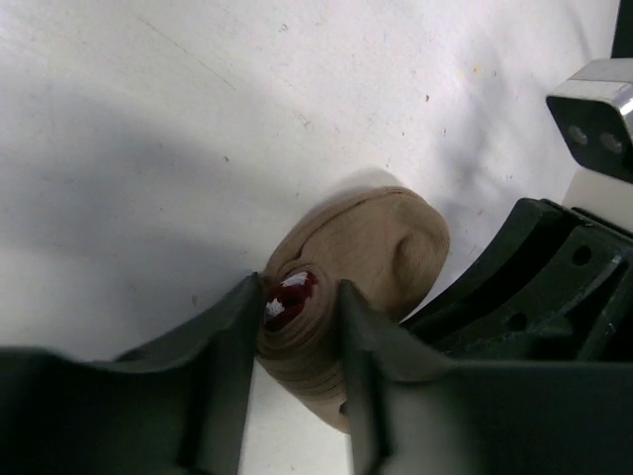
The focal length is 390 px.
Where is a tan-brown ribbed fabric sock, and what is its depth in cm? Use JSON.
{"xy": [381, 239], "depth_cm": 17.1}
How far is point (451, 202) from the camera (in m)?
0.232
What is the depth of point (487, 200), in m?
0.260
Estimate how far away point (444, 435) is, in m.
0.038
